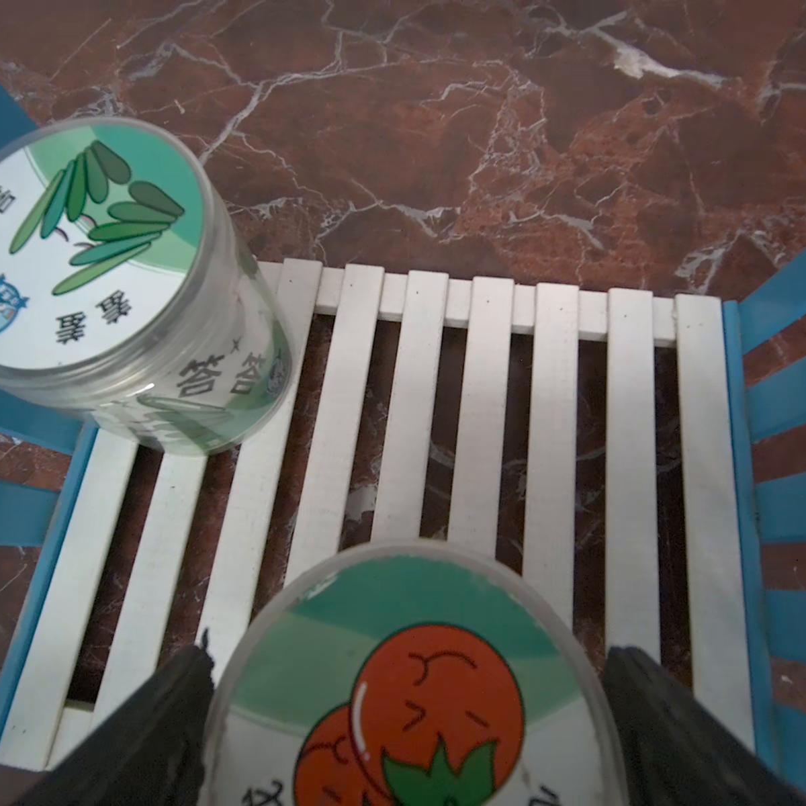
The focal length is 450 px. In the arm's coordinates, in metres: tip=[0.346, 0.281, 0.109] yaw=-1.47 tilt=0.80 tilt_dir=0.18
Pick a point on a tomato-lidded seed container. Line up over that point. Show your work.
Tomato-lidded seed container: at (426, 698)
Spot straight below the gripper: (410, 665)
Gap right in the image ≈ 0.004 m
Gap up in the image ≈ -0.004 m
Image right, in the arm's axes = (cos(yaw), sin(yaw)) = (cos(-1.47), sin(-1.47)) = (0.101, -0.995)
Image up, in the arm's axes = (-sin(yaw), cos(yaw)) = (0.995, 0.101)
Move = gap right · image right + gap up · image up = 0.004 · (0.101, -0.995) + (-0.004) · (0.995, 0.101) = (-0.004, -0.004) m
New position = tip + move = (0.346, 0.281) + (-0.004, -0.004) = (0.342, 0.277) m
Distance to move = √((-0.004)² + (-0.004)²) = 0.006 m
Already lined up (within 0.02 m)? 0.006 < 0.02, so yes
